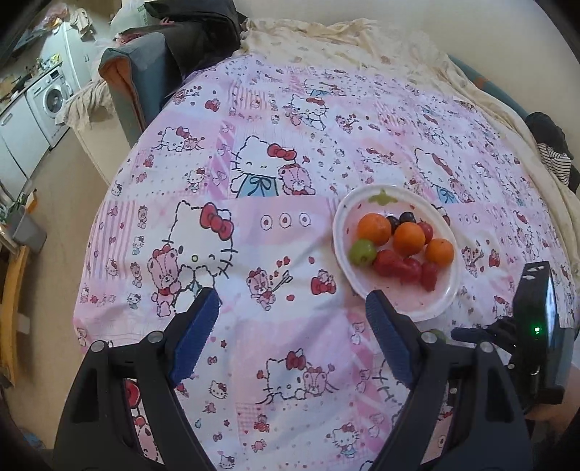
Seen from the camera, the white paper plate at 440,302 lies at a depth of 8.8 inches.
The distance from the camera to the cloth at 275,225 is 10.2 inches.
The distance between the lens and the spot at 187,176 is 10.1 inches.
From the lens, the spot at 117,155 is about 22.2 inches away.
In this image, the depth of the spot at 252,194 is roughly 10.6 inches.
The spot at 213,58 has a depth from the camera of 27.0 inches.
